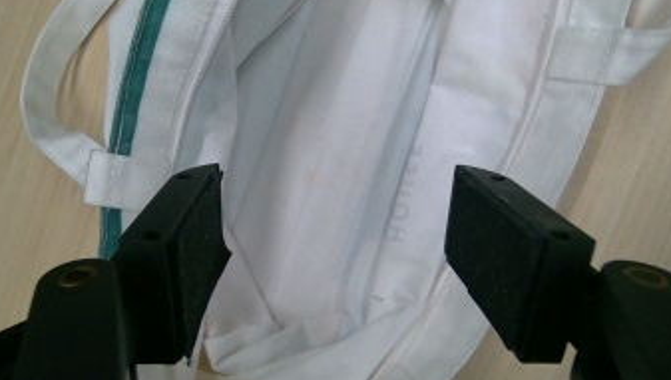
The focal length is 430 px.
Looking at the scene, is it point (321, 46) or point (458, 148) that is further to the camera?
point (321, 46)

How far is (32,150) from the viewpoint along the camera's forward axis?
0.979 ft

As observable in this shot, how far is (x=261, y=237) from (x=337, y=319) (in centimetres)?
6.6

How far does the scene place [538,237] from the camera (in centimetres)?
7.8

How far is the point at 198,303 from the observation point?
8.9 centimetres

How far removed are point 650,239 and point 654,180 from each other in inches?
1.21

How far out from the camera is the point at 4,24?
308 mm

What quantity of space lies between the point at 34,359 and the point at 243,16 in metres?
0.191

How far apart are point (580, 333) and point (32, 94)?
1.027ft

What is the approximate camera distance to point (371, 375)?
0.212 meters

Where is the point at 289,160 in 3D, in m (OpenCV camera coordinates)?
(-0.028, -0.018, 0.261)

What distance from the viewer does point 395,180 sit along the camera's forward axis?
0.767 feet

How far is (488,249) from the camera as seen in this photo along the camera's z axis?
3.69 inches

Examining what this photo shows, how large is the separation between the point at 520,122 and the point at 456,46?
0.049 m

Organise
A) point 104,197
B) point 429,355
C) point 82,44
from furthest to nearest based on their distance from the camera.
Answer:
point 82,44, point 429,355, point 104,197

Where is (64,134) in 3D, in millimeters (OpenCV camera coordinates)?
(-160, -33, 246)

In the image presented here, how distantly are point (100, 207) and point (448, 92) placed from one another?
0.591 ft

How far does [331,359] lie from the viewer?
21.7 centimetres

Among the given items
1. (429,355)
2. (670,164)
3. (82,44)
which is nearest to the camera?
(429,355)

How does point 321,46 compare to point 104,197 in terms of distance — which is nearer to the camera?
point 104,197

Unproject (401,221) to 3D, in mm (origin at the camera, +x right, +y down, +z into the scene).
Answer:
(33, 16, 223)

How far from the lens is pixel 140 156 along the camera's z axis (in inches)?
7.53

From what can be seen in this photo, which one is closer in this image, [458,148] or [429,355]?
[429,355]
